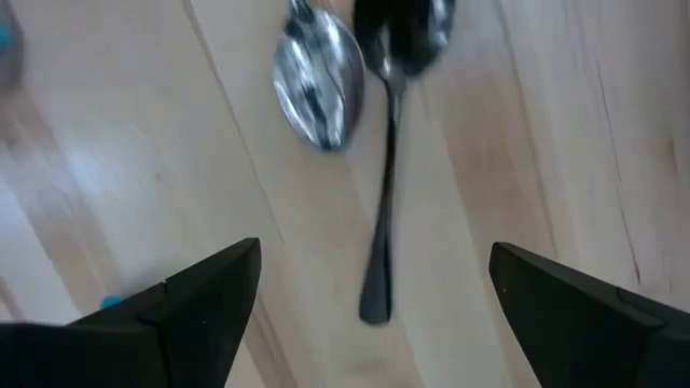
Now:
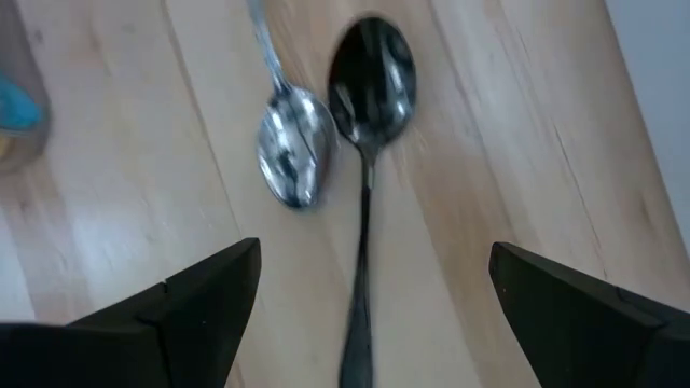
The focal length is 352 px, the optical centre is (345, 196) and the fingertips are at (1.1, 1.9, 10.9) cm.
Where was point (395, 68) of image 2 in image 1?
out of view
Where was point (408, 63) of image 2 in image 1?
out of view
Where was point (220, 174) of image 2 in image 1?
[232, 109]
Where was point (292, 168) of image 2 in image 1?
[321, 109]
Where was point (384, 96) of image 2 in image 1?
[425, 29]
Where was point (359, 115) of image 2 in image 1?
[395, 48]
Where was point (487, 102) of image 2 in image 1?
[528, 31]
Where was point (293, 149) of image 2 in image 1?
[319, 86]
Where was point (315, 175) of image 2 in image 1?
[343, 116]
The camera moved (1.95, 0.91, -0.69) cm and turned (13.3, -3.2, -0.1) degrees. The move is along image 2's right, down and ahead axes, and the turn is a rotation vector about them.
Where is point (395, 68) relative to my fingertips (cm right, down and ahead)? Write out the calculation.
Match in image 1: out of view, so can't triangulate
Depth by eye ≈ 14.2 cm
Right of the camera = (x - centre x) * depth / focal length = (395 - 345) * 14.2 / 352 = 2.0 cm
Down from the camera = (y - centre y) * depth / focal length = (68 - 196) * 14.2 / 352 = -5.2 cm
Offset = (right, down, depth) - fingertips = (2.0, -5.2, 14.2) - (1.1, 1.9, 10.9) = (0.9, -7.1, 3.3) cm
Between the fingers? no
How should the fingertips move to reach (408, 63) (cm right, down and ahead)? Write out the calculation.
Match in image 1: out of view, so can't triangulate
Depth by eye ≈ 14.2 cm
Right of the camera = (x - centre x) * depth / focal length = (408 - 345) * 14.2 / 352 = 2.5 cm
Down from the camera = (y - centre y) * depth / focal length = (63 - 196) * 14.2 / 352 = -5.4 cm
Offset = (right, down, depth) - fingertips = (2.5, -5.4, 14.2) - (1.1, 1.9, 10.9) = (1.4, -7.3, 3.3) cm
Between the fingers? no
